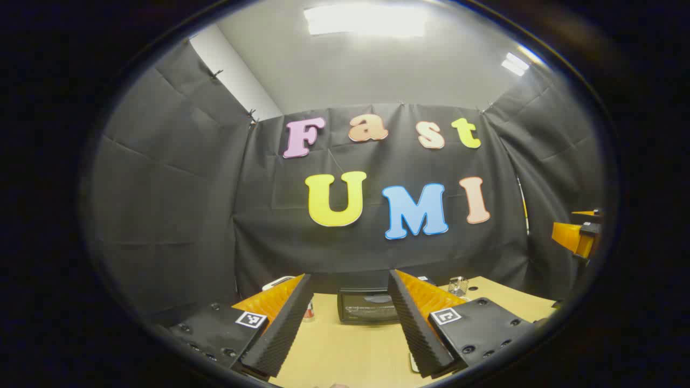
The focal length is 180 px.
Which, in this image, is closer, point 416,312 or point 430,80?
point 416,312

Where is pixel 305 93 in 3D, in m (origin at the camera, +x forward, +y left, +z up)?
(2.196, 0.613, 1.851)

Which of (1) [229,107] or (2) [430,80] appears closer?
(1) [229,107]

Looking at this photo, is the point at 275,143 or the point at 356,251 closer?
the point at 356,251

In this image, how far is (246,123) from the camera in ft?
3.977

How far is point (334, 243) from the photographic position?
0.889 meters

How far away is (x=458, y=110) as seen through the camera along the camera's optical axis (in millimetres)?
1067

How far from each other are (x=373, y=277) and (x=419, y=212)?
46.9 centimetres

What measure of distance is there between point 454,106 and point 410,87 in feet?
3.849

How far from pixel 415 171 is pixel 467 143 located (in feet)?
1.779

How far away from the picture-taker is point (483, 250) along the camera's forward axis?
28.98 inches

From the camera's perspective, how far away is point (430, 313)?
66mm

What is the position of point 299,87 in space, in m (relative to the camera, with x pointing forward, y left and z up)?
(2.092, 0.705, 1.932)

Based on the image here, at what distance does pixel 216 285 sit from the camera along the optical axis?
24.46 inches

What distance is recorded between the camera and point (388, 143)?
1042 mm

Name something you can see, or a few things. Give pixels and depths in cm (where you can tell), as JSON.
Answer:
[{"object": "wooden table", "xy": [345, 350]}, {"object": "black electric oven", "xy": [368, 306], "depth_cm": 50.2}]

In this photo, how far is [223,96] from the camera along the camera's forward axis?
0.914m

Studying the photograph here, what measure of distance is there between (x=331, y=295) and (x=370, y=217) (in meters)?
0.545
